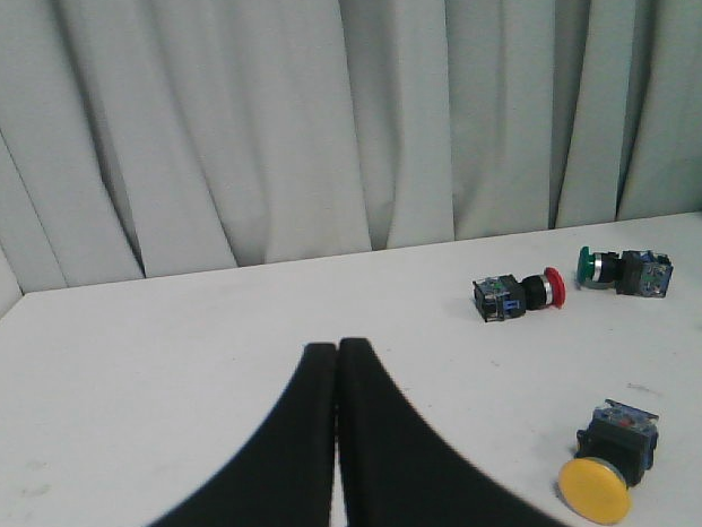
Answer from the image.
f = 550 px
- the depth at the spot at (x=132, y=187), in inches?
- 24.0 in
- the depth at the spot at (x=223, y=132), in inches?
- 23.5 in
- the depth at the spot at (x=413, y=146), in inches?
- 24.2 in
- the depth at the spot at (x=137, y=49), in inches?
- 21.3 in
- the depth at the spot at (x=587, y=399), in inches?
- 16.3 in
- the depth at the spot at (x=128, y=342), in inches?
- 21.5 in
